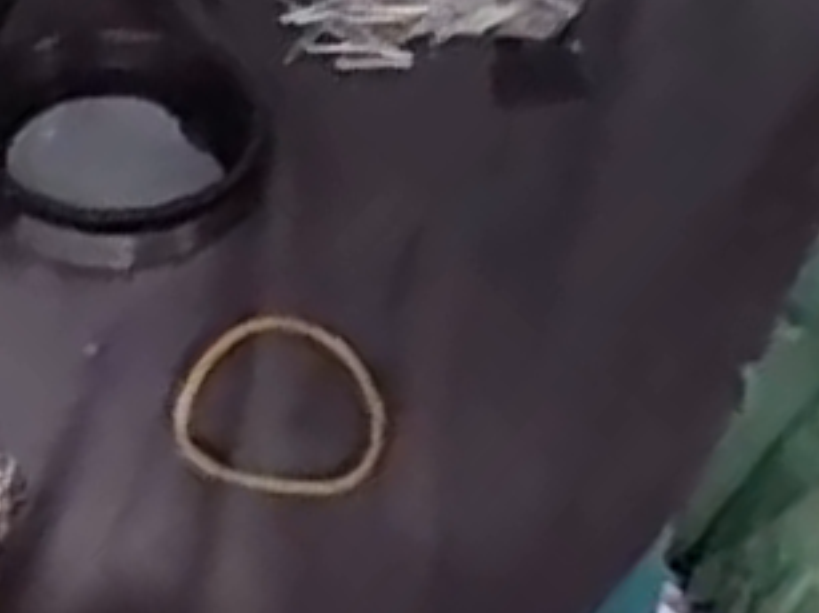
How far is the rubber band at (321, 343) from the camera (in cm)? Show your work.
Edges: (170, 409), (386, 409)
Real size: about 4.8 cm
Apparent size = 386 - 170 = 216 px
Focal length: about 2000 px
Depth = focal length * real size / apparent size = 2000 * 4.8 / 216 = 44.4 cm
